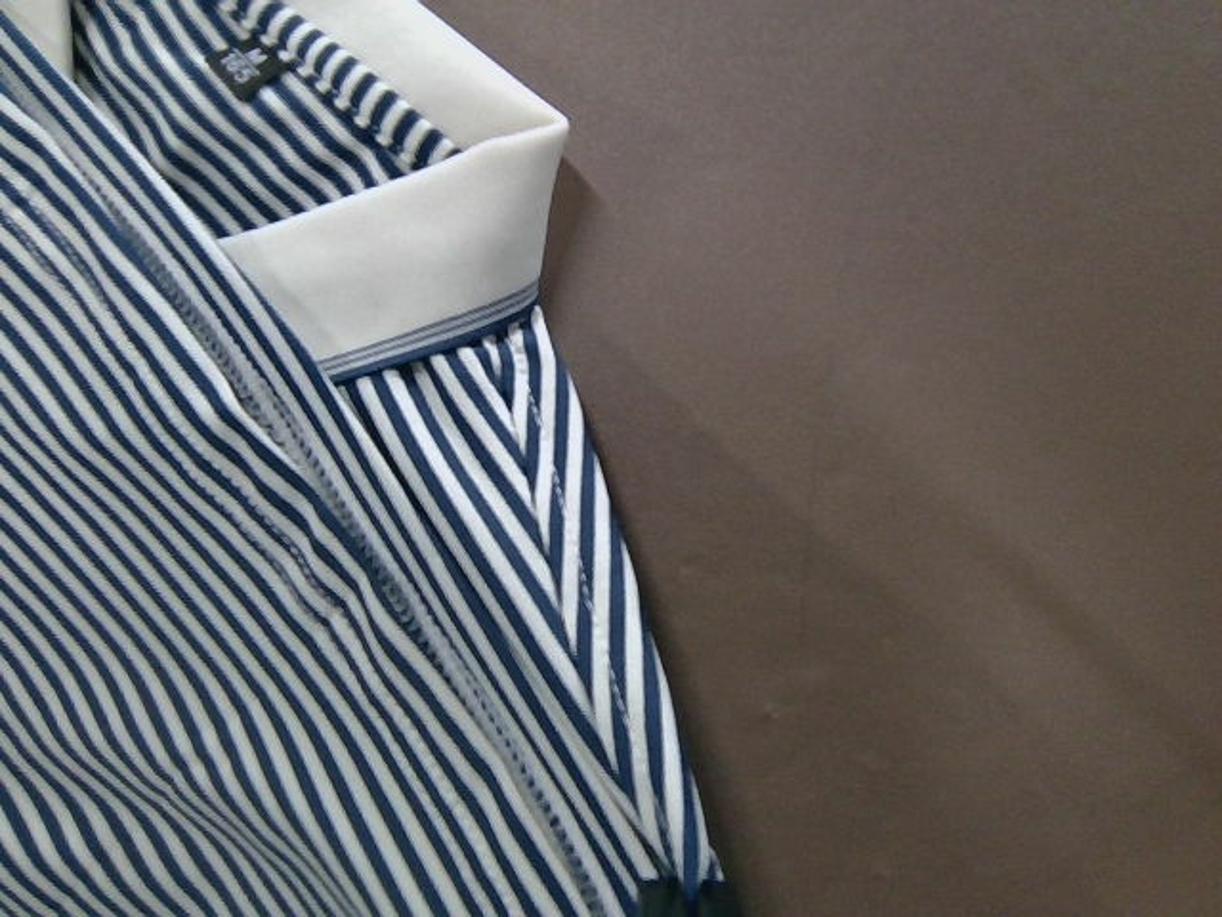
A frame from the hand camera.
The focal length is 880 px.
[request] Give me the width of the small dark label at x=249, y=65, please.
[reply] 12 mm or so.
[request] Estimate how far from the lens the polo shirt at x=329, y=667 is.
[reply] About 192 mm from the camera.
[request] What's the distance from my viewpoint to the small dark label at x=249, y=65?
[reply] Around 206 mm.
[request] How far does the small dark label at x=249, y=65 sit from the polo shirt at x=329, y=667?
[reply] 140 mm or so.
